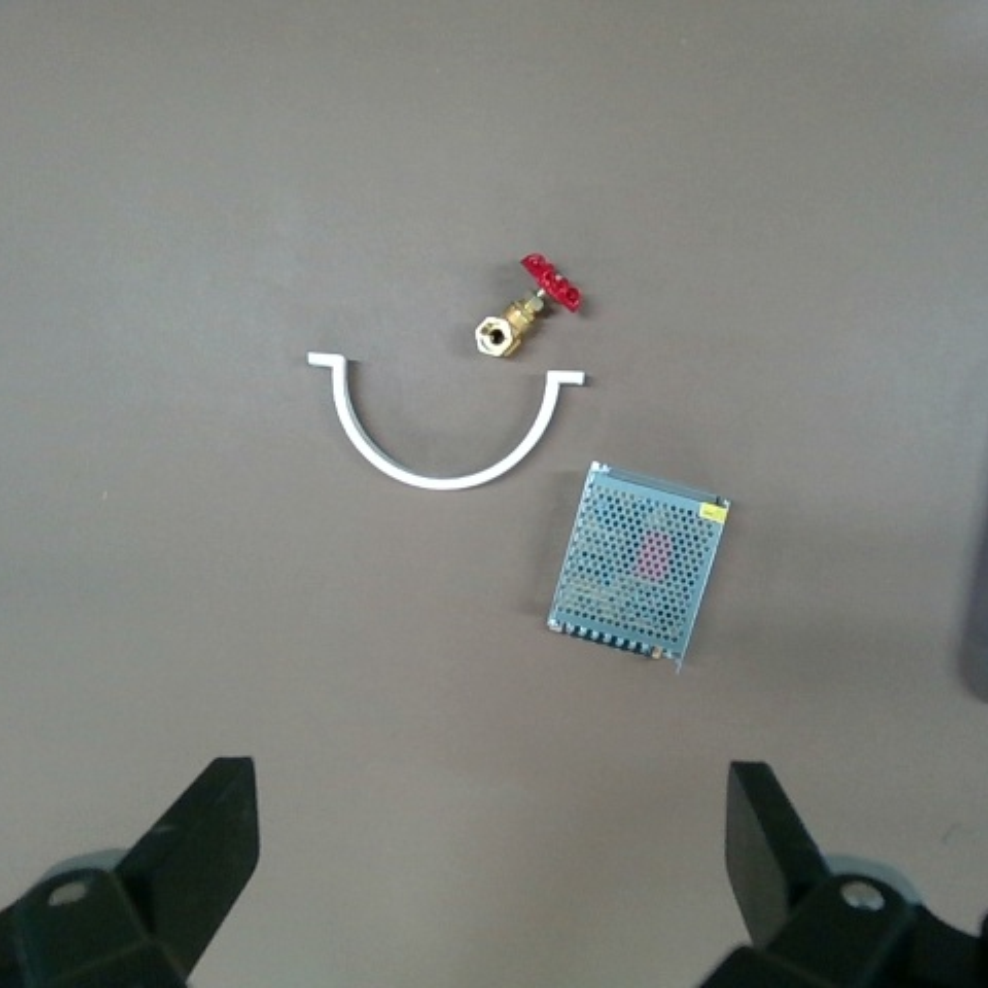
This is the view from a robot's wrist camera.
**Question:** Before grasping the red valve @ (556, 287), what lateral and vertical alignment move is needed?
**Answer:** 0.8 inches to the right, 6.9 inches up

